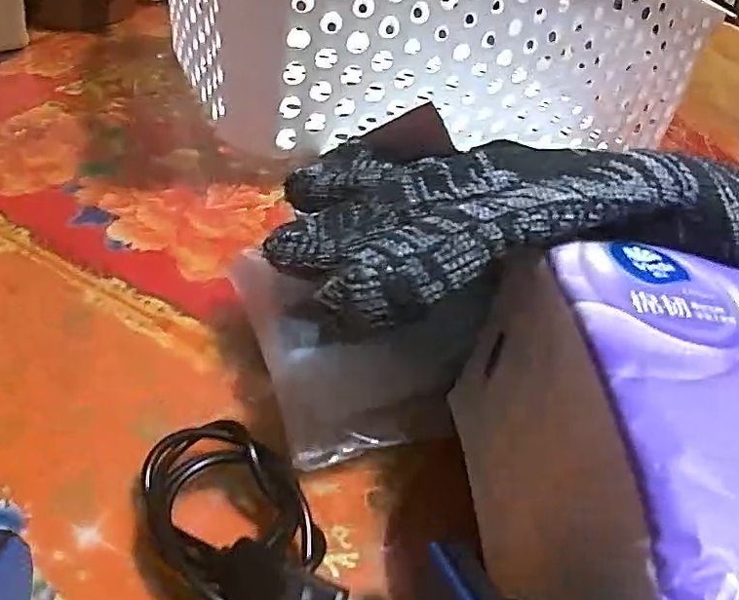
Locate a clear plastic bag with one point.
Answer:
(338, 377)

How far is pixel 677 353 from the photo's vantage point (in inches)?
3.99

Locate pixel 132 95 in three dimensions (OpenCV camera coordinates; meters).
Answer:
(-0.128, -0.121, 0.310)

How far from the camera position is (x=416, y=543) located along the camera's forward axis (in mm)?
146

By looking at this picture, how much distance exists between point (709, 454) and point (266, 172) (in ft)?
0.727

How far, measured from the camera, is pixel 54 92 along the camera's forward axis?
0.304 m

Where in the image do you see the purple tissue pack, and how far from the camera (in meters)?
(728, 435), 0.089 meters

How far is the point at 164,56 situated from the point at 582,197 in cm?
33.0

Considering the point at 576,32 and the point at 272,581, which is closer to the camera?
the point at 272,581

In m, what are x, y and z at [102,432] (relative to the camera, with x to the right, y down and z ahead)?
(-0.072, 0.036, 0.149)

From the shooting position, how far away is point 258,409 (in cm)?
16.7

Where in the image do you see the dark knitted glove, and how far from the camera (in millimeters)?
(514, 221), 120 millimeters

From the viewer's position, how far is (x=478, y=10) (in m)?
0.227

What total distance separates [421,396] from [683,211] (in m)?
0.084

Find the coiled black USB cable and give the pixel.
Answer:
(231,533)

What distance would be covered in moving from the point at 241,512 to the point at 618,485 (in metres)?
0.094

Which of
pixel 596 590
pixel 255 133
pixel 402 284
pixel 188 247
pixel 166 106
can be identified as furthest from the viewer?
pixel 166 106

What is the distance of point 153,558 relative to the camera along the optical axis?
0.126 meters

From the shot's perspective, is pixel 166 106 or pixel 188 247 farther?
pixel 166 106

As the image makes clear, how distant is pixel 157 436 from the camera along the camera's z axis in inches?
5.99

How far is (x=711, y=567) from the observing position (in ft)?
0.236
